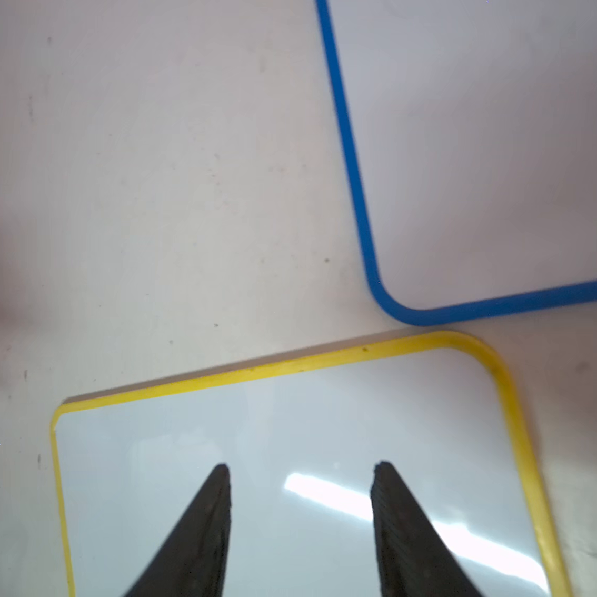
1. In this image, how far are the gripper's fingertips from the blue-edged whiteboard near <584, 117>, in centimeters?
13.5
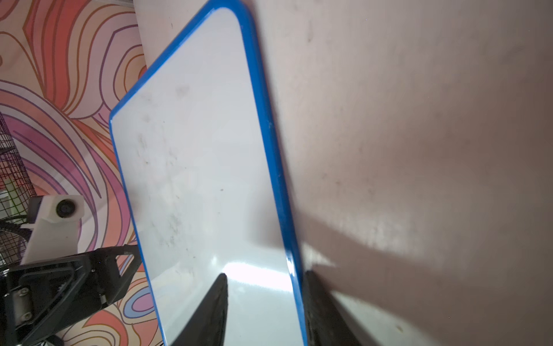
2. In this image, how far are the gripper's fingertips from the blue-rimmed whiteboard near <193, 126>, in centimeters?
10.1
